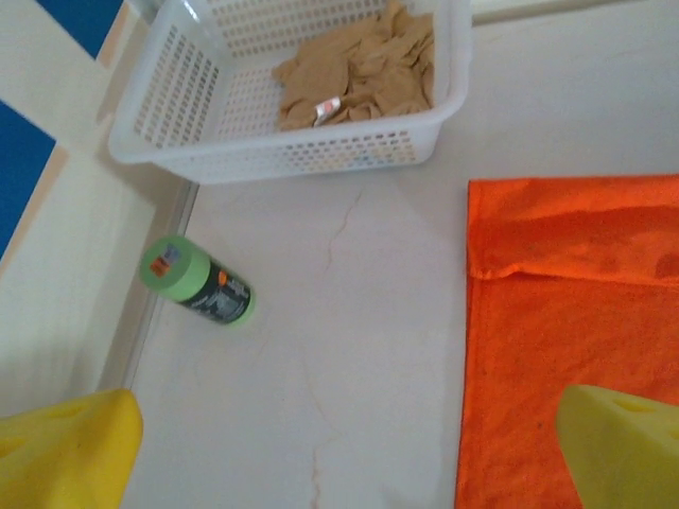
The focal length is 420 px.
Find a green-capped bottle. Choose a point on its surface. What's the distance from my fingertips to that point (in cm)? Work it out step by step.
Where the fingertips would meet: pixel (347, 409), depth ≈ 9.4 cm
Green-capped bottle: pixel (196, 281), depth ≈ 33.0 cm
Ahead = object depth - fingertip depth = 33.0 - 9.4 = 23.6 cm
Right of the fingertips ≈ -11.5 cm
Down from the fingertips ≈ -1.3 cm
Straight-line distance = √(ahead² + right² + down²) = √(23.6² + (-11.5)² + (-1.3)²) = 26.3 cm
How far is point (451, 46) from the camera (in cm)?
34.4
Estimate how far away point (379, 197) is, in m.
0.425
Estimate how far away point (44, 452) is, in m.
0.067
